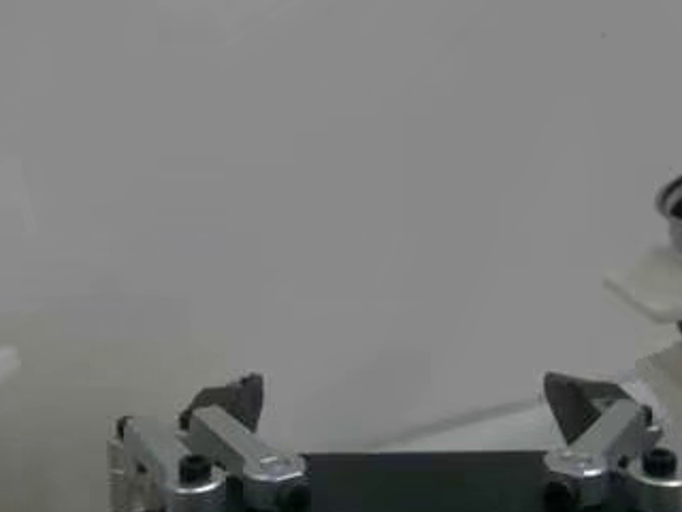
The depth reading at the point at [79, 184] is 65.0 centimeters.
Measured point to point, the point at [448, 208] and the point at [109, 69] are 33.2 centimeters apart.
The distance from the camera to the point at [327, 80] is 62.7 centimeters.
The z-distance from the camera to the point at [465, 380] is 68.9 centimeters.
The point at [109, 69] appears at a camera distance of 62.6 centimeters.
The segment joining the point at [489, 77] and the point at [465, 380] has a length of 29.1 centimeters.
